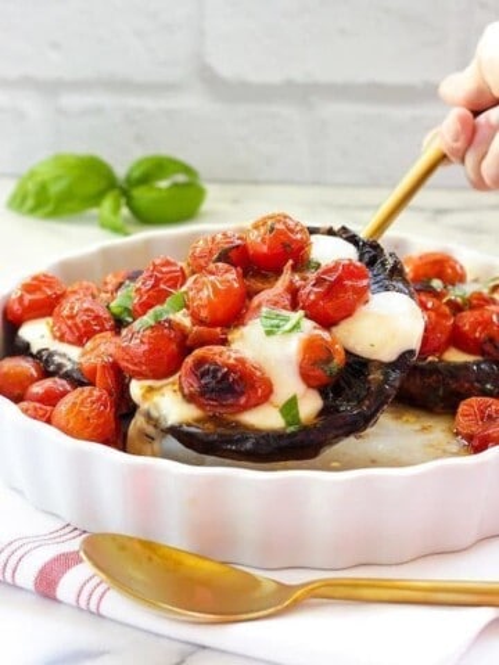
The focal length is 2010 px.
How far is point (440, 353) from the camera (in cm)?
74.3
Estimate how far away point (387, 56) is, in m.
1.06
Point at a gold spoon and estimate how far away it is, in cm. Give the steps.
Location: (405, 190)
Endpoints: (368, 238), (440, 146)
Apparent size = √((440 - 368)² + (238 - 146)²) = 117 px
Actual size ≈ 4.6 cm
Distance = focal length · actual size / apparent size = 2010 · 4.6 / 117 = 79.0 cm
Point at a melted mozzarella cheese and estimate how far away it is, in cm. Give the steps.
Location: (383, 327)
Endpoints: (340, 340), (422, 315)
Apparent size = √((422 - 340)² + (340 - 315)²) = 86 px
Actual size ≈ 2.9 cm
Distance = focal length · actual size / apparent size = 2010 · 2.9 / 86 = 67.8 cm
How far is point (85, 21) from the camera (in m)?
1.09
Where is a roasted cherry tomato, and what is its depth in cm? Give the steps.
Location: (223, 380)
Endpoints: (180, 370), (270, 391)
Apparent size = √((270 - 180)² + (391 - 370)²) = 92 px
Actual size ≈ 3.0 cm
Distance = focal length · actual size / apparent size = 2010 · 3.0 / 92 = 65.5 cm
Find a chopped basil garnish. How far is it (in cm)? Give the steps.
Location: (162, 311)
Endpoints: (136, 327), (185, 295)
Apparent size = √((185 - 136)² + (327 - 295)²) = 59 px
Actual size ≈ 2.0 cm
Distance = focal length · actual size / apparent size = 2010 · 2.0 / 59 = 68.1 cm
